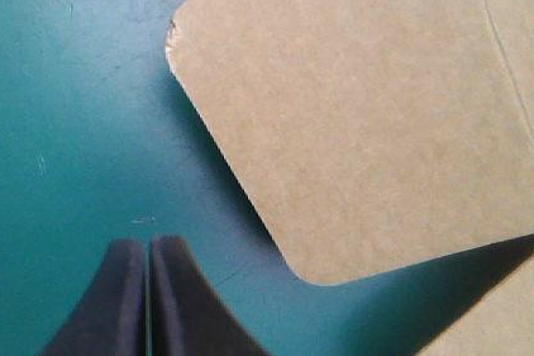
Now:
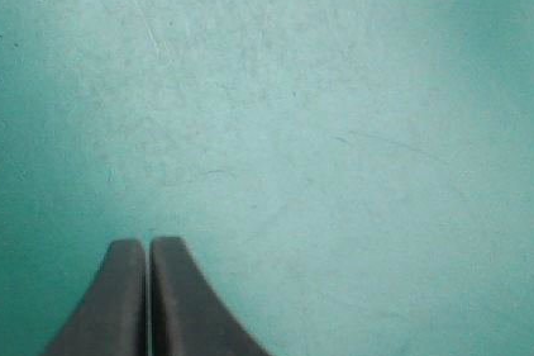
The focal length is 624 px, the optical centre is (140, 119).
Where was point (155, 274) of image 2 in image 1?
on the gripper
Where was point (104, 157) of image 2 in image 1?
out of view
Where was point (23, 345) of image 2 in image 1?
out of view
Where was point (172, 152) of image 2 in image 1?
out of view
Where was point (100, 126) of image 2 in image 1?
out of view
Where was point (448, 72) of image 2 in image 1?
out of view
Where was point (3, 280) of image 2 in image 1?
out of view
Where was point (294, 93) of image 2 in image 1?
out of view
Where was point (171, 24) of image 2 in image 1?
out of view
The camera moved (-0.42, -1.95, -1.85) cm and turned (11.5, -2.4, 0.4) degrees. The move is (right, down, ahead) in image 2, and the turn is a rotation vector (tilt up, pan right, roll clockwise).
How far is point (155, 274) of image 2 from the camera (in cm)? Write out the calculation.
In image 1: it moves with the camera, so can't triangulate
Estimated depth ≈ 10.0 cm
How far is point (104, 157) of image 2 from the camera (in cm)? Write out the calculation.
In image 1: out of view, so can't triangulate
Estimated depth ≈ 30.5 cm
